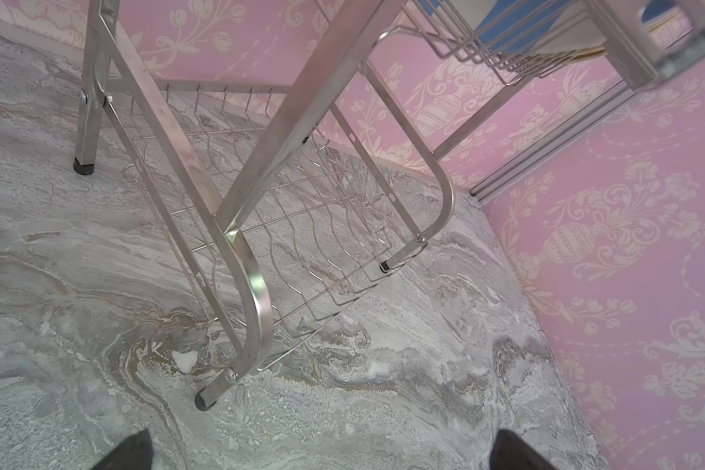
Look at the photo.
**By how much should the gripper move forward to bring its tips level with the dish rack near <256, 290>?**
~10.5 centimeters

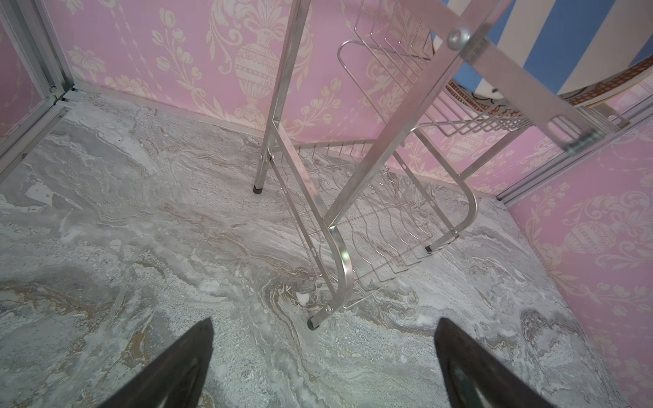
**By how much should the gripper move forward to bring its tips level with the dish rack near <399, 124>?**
~9.3 centimeters

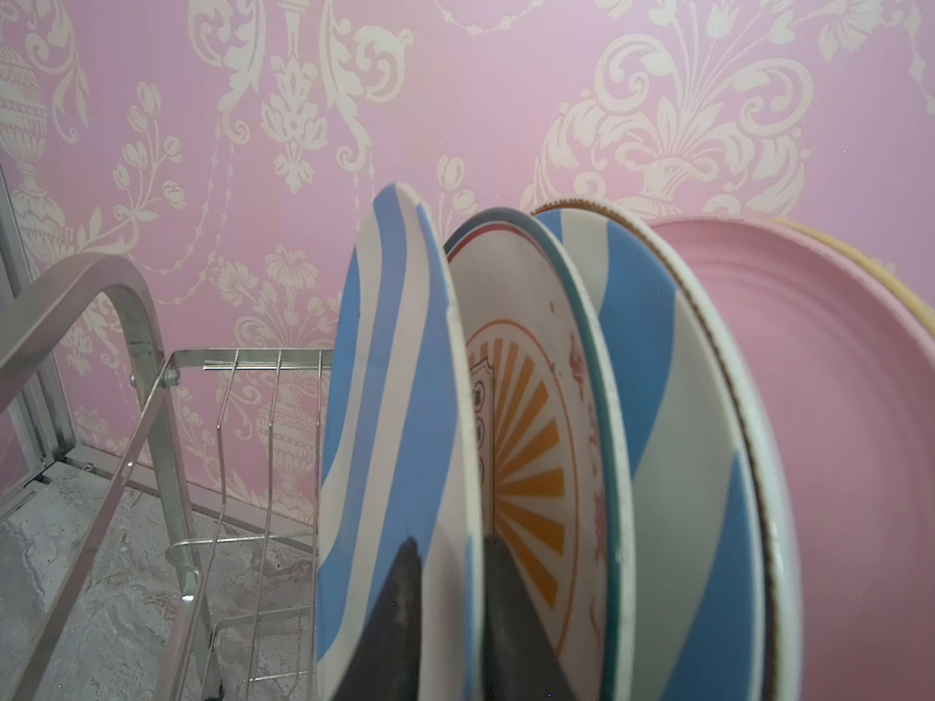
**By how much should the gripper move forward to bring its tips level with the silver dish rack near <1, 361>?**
~4.3 centimeters

